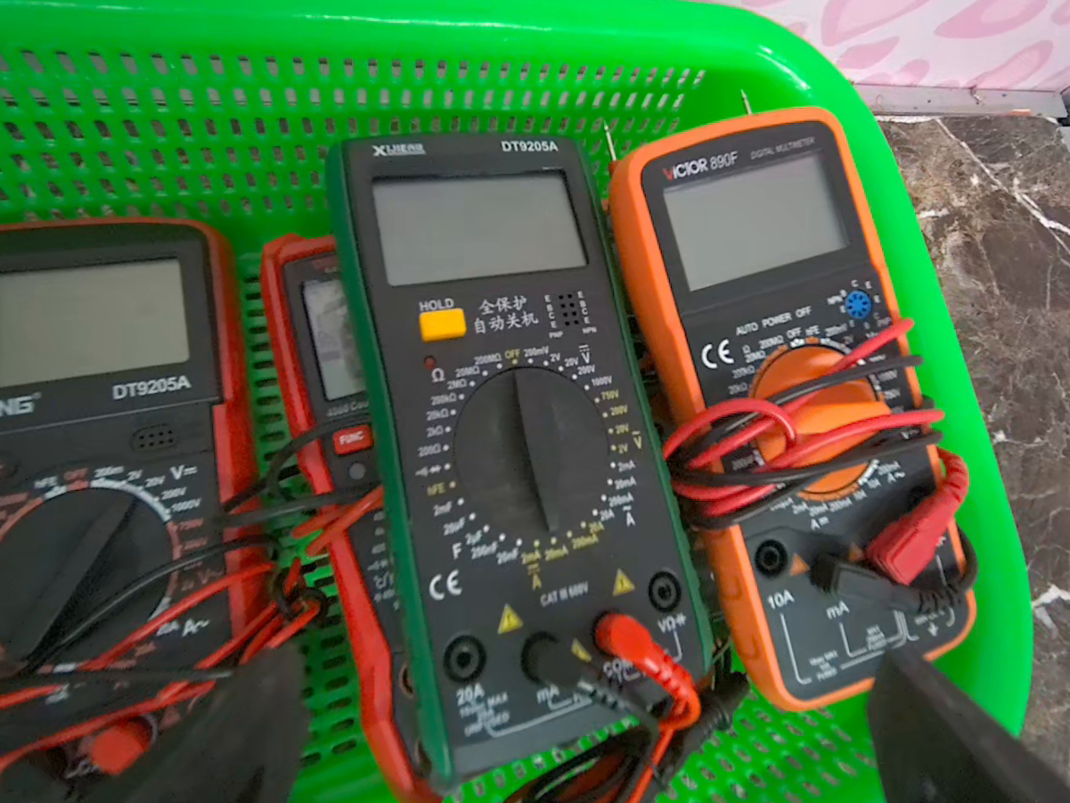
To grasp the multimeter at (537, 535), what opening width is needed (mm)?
76
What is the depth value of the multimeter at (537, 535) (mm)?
159
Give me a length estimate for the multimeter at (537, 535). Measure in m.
0.164
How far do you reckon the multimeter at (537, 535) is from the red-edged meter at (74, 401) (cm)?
14.6
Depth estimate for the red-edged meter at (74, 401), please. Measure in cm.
18.0
